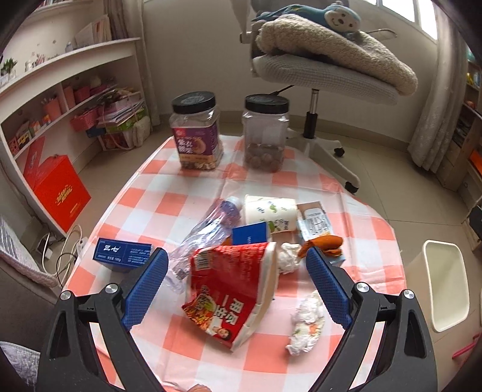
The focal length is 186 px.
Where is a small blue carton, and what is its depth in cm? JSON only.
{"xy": [249, 234], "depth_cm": 25.1}
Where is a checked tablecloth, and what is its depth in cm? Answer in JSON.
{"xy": [150, 211], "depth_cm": 34.4}
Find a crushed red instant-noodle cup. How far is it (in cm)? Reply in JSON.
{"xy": [232, 292], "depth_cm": 18.7}
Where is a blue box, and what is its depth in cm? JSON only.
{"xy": [123, 252], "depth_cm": 21.9}
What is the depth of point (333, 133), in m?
1.124
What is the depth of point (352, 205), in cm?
33.0
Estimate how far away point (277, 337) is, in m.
0.188
